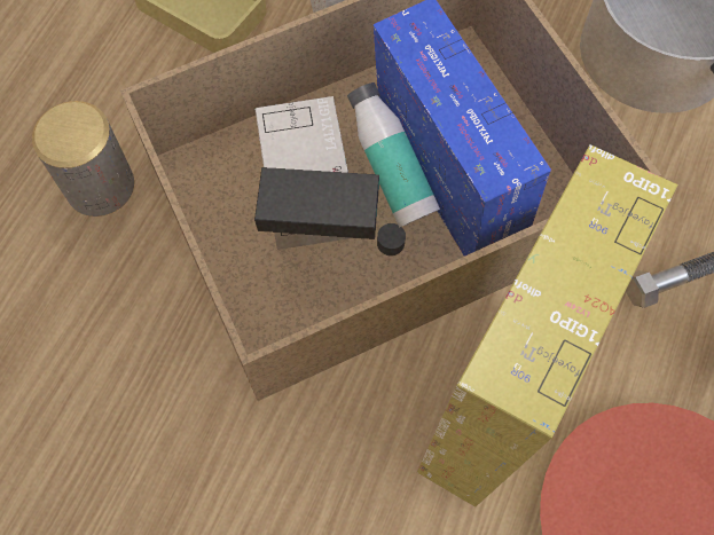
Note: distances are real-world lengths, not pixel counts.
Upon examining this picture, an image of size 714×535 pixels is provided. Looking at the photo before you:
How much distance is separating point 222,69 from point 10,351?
13.68 inches

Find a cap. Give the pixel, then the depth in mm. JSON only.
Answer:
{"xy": [391, 240], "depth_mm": 826}

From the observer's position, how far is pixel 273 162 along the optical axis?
797mm

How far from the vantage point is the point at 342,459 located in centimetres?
76.0

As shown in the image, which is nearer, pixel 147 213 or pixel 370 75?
pixel 147 213

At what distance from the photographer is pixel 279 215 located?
744mm

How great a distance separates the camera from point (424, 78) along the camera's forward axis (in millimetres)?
736

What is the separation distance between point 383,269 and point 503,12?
0.30 metres

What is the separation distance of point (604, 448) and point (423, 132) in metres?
0.33

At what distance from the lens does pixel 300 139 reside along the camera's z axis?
2.649 ft

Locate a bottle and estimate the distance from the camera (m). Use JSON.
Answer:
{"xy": [392, 157], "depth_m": 0.799}

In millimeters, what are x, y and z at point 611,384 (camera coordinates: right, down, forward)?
(238, 109, 792)

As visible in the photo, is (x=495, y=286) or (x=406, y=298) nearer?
(x=406, y=298)

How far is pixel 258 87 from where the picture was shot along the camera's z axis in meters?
0.86

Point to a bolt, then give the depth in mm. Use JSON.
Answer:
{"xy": [676, 276], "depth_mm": 809}

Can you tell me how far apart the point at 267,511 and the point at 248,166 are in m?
0.36

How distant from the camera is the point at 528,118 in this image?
0.90m

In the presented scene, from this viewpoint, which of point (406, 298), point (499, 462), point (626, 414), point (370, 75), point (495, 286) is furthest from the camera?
point (370, 75)

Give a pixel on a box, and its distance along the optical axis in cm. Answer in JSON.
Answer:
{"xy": [547, 327], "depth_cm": 49.5}

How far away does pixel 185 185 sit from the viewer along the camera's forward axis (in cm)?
86.8

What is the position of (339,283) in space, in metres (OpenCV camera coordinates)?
(-0.017, 0.016, 0.826)
